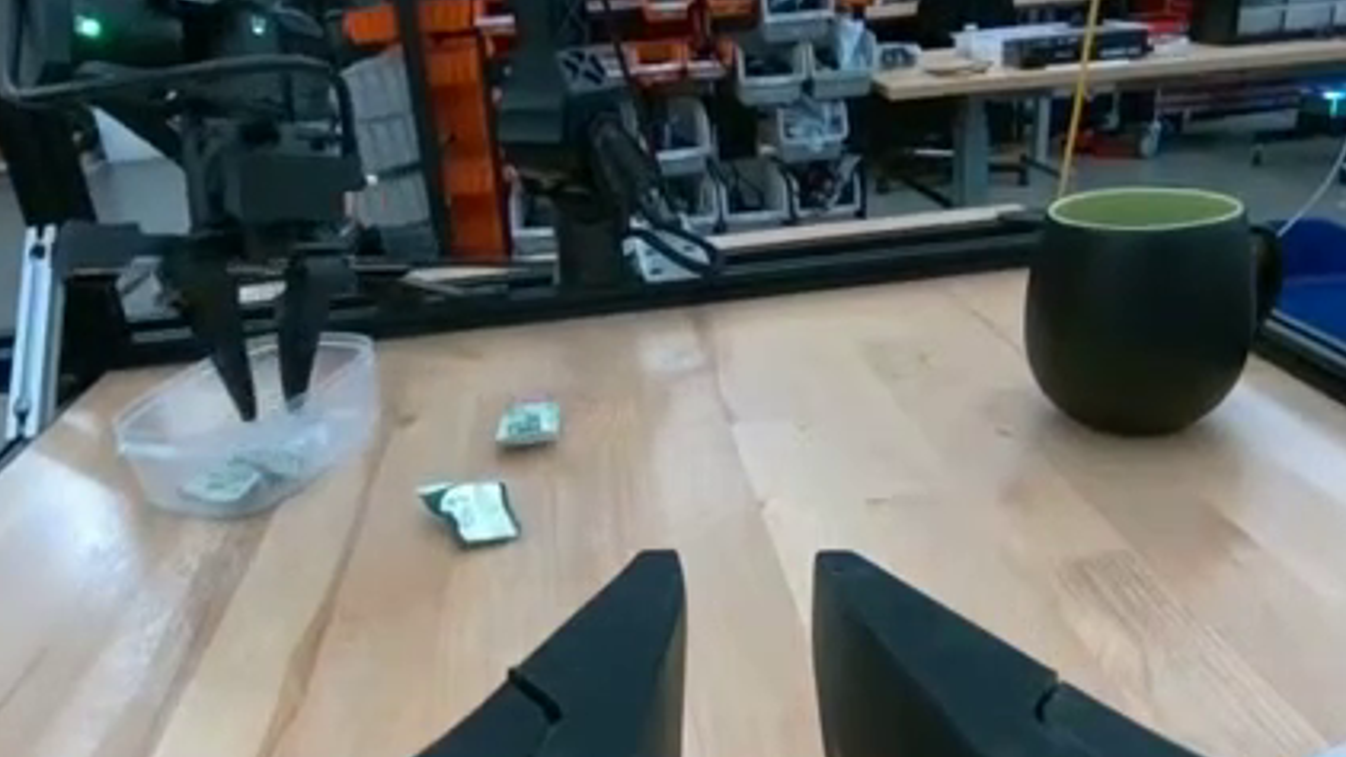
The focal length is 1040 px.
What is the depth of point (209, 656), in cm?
40.5
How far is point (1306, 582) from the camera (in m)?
0.38
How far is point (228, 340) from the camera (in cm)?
50.4
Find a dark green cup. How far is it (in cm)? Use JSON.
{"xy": [1158, 276], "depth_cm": 45.6}
